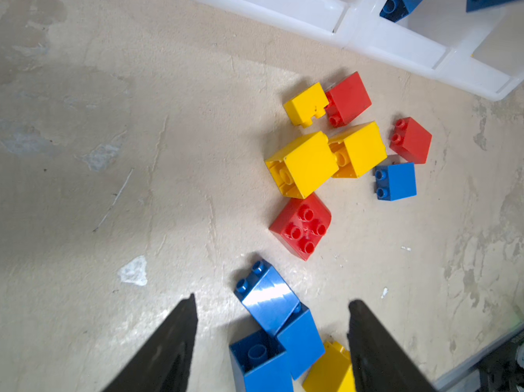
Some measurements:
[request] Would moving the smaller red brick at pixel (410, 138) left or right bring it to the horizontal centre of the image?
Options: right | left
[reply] left
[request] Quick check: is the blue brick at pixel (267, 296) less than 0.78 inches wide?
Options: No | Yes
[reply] No
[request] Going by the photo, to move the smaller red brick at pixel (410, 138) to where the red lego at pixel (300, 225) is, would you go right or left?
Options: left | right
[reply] left
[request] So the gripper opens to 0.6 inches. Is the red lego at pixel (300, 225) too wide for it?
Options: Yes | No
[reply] Yes
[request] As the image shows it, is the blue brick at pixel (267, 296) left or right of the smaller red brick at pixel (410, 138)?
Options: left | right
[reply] left
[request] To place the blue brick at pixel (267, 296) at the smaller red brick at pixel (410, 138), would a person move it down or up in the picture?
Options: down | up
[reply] up
